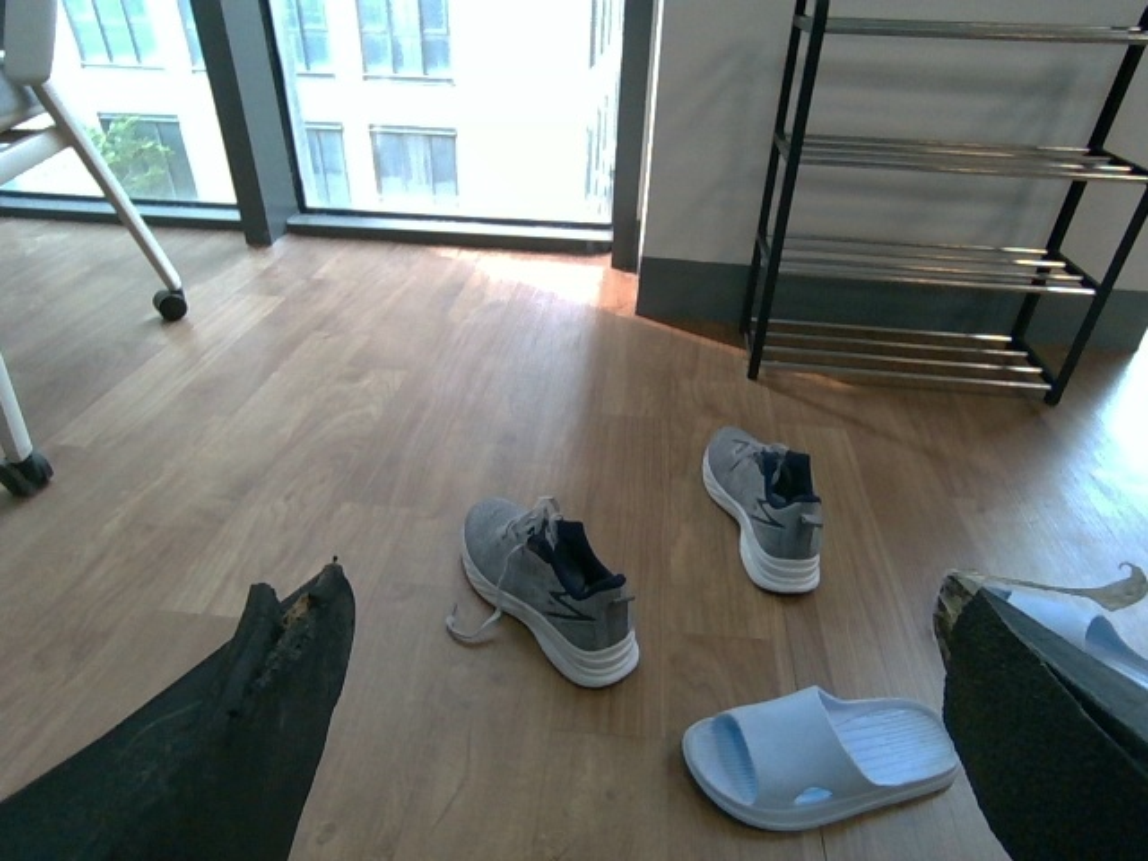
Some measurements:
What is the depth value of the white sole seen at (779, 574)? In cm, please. 77.2 cm.
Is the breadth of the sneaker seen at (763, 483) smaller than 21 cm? Yes.
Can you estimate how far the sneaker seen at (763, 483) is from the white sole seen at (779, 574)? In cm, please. 10.5 cm.
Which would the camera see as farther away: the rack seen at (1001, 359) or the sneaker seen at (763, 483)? The rack.
